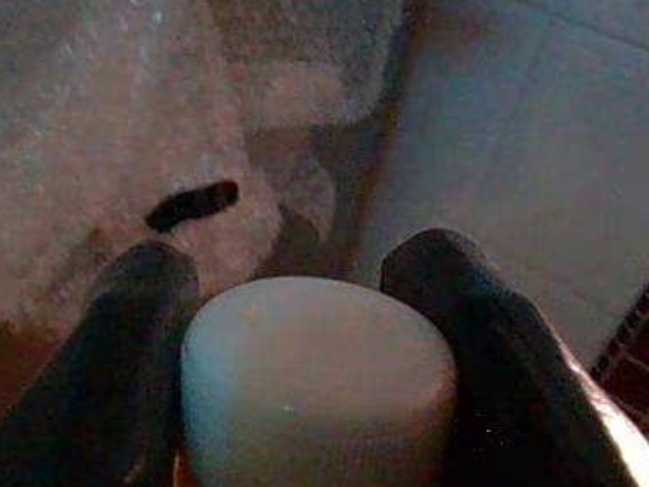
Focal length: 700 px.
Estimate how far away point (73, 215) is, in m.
0.265
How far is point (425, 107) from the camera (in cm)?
66.5
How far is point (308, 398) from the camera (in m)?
0.063
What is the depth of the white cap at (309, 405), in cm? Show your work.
True span ~ 2.5 cm
Opposite edges: (184, 383), (445, 430)
Apparent span = sqrt((445 - 184)**2 + (430 - 383)**2) = 265 px
Depth = focal length * true span / apparent span = 700 * 2.5 / 265 = 6.6 cm
